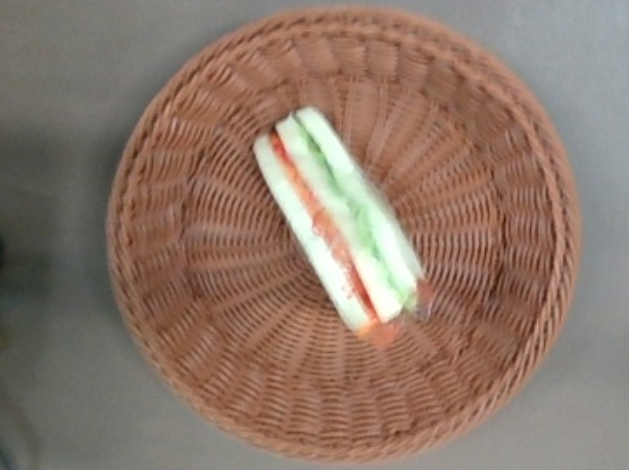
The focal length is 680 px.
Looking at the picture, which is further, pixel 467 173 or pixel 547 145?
pixel 467 173

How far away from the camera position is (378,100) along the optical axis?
0.435m

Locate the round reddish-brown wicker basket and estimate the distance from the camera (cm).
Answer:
[182,282], 47.1 cm

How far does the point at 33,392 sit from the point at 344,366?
0.242m

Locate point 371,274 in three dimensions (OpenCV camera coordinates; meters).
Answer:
(0.030, 0.021, 0.355)

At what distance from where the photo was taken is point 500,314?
45.2cm

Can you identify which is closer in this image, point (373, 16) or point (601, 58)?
point (373, 16)

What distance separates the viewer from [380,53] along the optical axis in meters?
0.405

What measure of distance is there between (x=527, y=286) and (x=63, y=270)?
0.326 m

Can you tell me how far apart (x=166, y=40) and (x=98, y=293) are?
0.186 meters

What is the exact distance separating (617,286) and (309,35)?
10.79 inches

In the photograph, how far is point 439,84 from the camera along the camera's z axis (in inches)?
16.28

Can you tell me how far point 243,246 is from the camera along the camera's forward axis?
46.4 cm

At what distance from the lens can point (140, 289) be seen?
43.9 centimetres

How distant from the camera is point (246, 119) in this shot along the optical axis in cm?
44.3

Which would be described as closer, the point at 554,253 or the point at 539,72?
the point at 554,253

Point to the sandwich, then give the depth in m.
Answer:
[340, 214], 0.376 m

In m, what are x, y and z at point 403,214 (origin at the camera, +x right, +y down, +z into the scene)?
(0.058, -0.013, 0.445)

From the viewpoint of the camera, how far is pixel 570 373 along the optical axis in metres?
0.487
